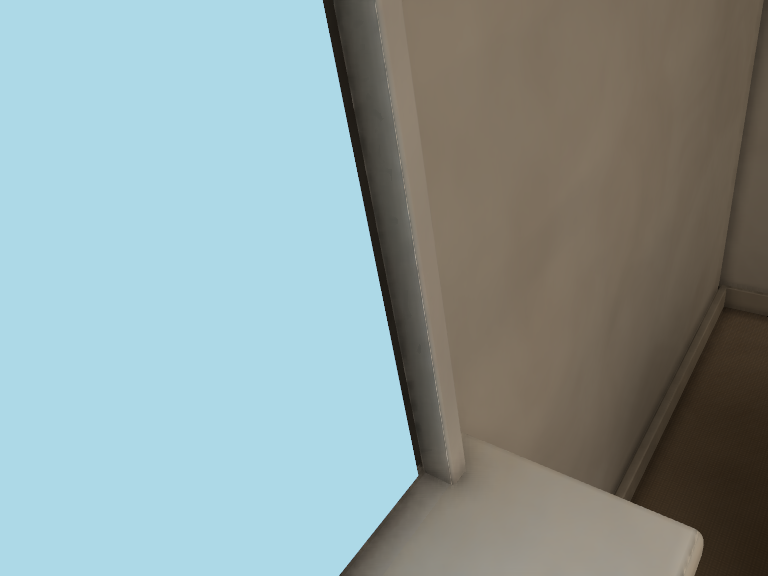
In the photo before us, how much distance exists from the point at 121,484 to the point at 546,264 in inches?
27.08

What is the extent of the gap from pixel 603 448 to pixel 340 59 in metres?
1.243

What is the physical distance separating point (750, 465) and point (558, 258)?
1.228 m

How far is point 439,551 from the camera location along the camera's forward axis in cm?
63.2

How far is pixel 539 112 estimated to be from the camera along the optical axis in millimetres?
785

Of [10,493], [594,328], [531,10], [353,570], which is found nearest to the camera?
[10,493]

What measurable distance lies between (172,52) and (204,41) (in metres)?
0.023

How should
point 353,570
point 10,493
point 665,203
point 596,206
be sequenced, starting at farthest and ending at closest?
point 665,203, point 596,206, point 353,570, point 10,493

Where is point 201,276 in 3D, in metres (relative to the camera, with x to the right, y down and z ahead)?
(-0.117, -0.007, 0.395)

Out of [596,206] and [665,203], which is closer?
[596,206]

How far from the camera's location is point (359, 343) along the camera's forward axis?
547mm

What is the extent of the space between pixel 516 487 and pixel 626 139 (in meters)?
0.683

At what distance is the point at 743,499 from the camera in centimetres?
165.8

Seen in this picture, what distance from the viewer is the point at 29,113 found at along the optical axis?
0.966ft

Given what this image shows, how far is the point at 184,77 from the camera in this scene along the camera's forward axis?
354 millimetres

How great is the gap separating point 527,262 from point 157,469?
0.595 meters

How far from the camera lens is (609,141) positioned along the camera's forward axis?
101.3 cm

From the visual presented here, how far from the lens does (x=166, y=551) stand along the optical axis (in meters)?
0.423

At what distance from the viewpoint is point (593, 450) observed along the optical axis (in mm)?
1381

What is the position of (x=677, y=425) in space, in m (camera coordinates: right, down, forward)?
(0.902, 0.423, 1.899)

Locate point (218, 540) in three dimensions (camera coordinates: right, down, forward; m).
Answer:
(-0.124, 0.189, 0.461)

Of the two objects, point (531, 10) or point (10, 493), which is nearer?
point (10, 493)

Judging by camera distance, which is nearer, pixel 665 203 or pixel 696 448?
pixel 665 203
